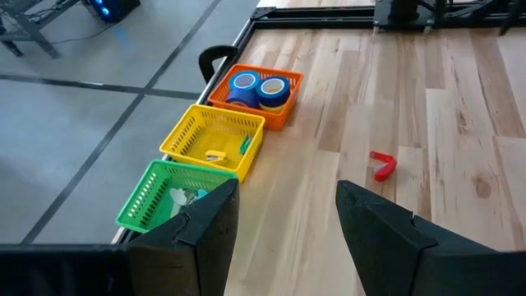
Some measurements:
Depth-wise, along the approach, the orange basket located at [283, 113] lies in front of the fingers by 14 in.
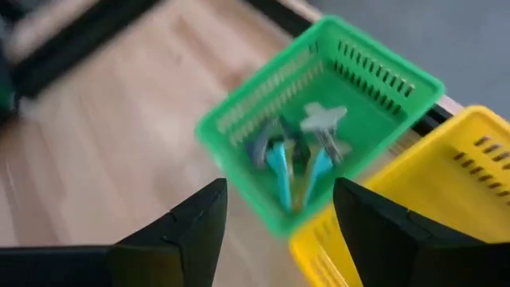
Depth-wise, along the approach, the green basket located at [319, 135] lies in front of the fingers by 4 in.
